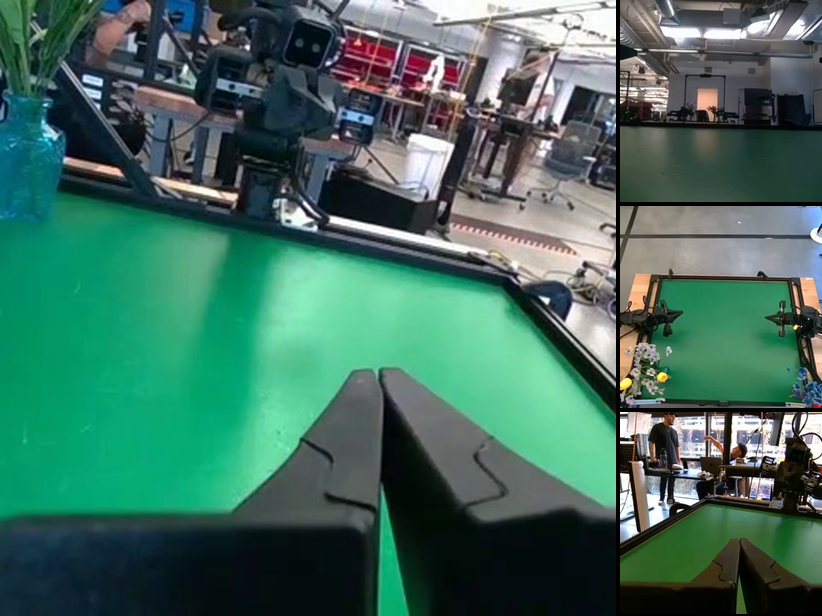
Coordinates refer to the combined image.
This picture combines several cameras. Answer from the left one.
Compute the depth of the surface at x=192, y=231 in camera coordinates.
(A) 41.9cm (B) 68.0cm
B
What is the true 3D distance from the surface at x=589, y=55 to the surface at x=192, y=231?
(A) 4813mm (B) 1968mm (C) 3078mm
A
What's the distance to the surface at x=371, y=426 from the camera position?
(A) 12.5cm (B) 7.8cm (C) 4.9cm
B
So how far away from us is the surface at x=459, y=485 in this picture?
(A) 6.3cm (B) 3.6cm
A
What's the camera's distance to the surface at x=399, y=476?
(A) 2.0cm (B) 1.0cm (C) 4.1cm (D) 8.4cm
D
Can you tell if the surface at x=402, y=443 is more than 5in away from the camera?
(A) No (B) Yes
A
